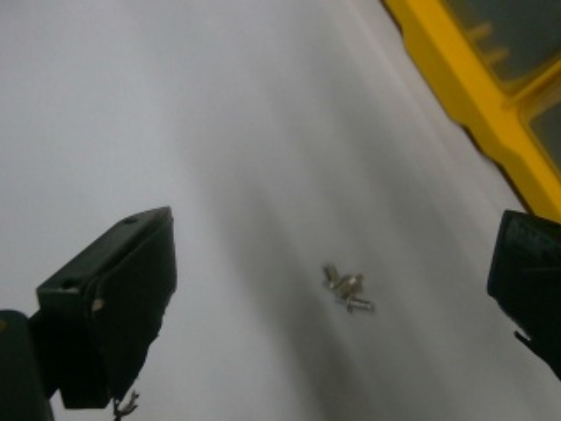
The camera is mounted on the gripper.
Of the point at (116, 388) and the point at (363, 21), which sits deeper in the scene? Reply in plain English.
My answer is the point at (363, 21).

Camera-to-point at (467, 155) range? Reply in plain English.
The camera is 195 millimeters from the point at (467, 155).

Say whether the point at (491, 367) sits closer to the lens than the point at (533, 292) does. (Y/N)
N

